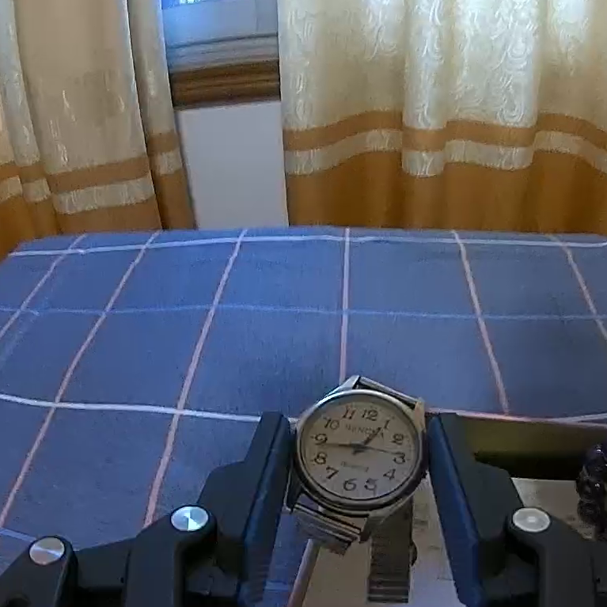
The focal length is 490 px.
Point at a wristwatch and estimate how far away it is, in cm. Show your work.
Position in the image: (358, 468)
Edge pixels: (296, 442), (414, 490)
Size in pixels = √((414 − 296)² + (490 − 442)²) = 127 px
Actual size ≈ 3.1 cm
Depth = focal length × actual size / size in pixels = 490 × 3.1 / 127 = 12.0 cm
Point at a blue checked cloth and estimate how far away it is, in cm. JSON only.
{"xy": [107, 369], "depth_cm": 27.7}
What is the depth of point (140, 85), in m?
0.605
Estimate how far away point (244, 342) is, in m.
0.297
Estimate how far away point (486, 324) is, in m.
0.313
